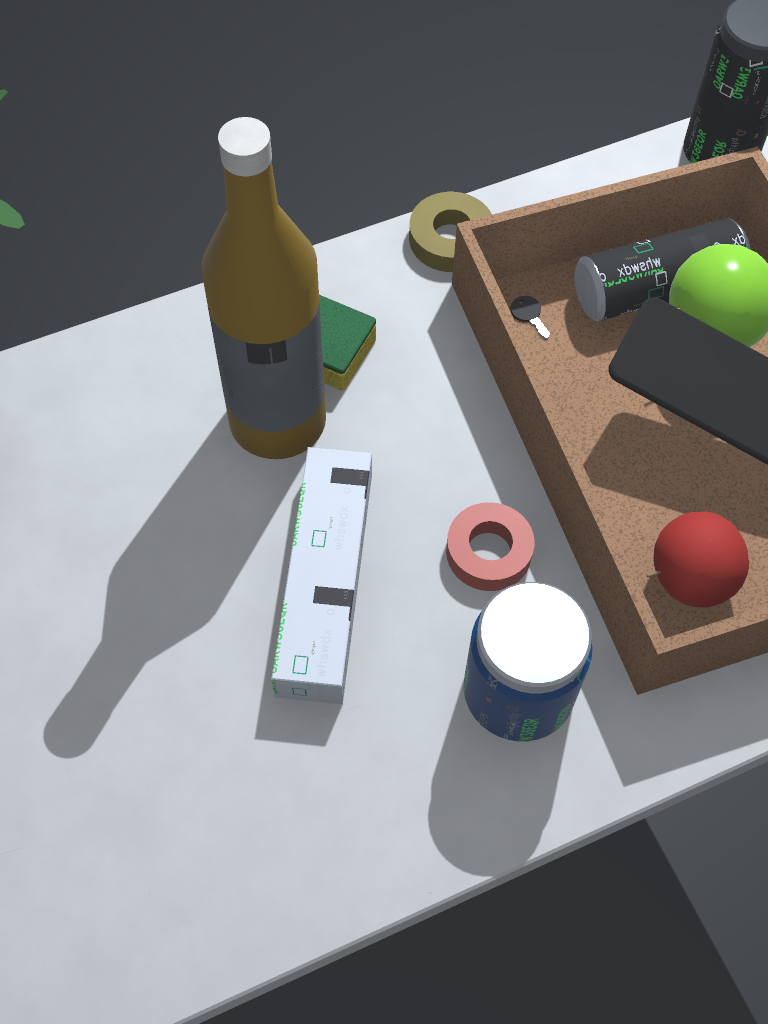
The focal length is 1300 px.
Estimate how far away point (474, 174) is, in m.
2.075
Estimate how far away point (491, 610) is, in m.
0.824
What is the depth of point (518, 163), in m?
2.087
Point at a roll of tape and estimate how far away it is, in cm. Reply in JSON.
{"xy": [437, 217], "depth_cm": 109.3}
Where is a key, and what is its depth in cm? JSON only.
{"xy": [529, 313], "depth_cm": 105.7}
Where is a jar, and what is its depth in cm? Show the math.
Position in the image: (527, 661)
Edges: (470, 642), (583, 680)
Size in pixels = sqrt((583 - 470)^2 + (680 - 642)^2) = 119 px
Actual size ≈ 7.5 cm
Depth = focal length * actual size / size in pixels = 1300 * 7.5 / 119 = 81.9 cm
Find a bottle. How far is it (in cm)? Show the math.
Position in the image: (264, 305)
Edges: (205, 291), (317, 284)
Size in pixels = sqrt((317 - 205)^2 + (291 - 284)^2) = 112 px
Actual size ≈ 7.3 cm
Depth = focal length * actual size / size in pixels = 1300 * 7.3 / 112 = 84.7 cm
